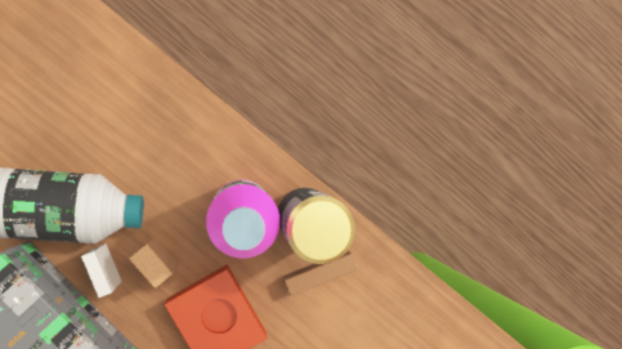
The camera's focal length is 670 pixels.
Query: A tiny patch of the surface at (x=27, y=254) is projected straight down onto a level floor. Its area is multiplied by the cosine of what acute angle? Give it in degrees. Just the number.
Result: 90
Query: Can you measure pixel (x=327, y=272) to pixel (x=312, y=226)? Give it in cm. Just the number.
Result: 13
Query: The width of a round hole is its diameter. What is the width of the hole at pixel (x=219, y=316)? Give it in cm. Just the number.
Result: 3
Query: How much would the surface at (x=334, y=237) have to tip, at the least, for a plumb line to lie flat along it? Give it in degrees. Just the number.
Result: 90
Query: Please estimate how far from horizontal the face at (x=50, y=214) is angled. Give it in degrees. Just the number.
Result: 8
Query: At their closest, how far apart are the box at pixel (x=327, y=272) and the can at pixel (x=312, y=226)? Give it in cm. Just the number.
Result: 2
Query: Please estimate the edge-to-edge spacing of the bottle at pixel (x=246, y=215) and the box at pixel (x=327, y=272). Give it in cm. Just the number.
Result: 5
